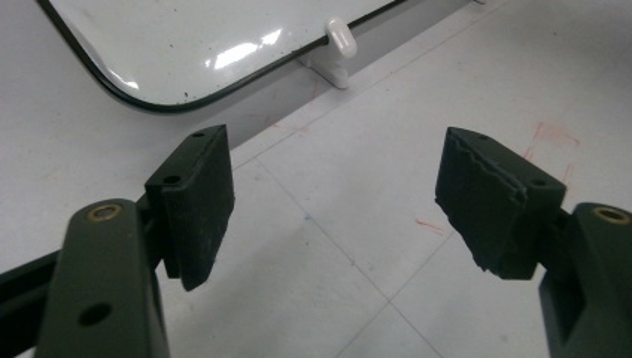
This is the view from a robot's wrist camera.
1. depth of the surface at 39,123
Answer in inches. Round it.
6 inches.
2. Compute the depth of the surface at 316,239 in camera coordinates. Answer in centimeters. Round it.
I'd estimate 14 centimeters.
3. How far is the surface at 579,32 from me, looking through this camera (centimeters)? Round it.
It's about 26 centimeters away.
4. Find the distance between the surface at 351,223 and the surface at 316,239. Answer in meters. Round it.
That's roughly 0.02 meters.
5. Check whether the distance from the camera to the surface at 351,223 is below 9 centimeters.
no
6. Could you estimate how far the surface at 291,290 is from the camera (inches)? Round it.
Depth: 5 inches.
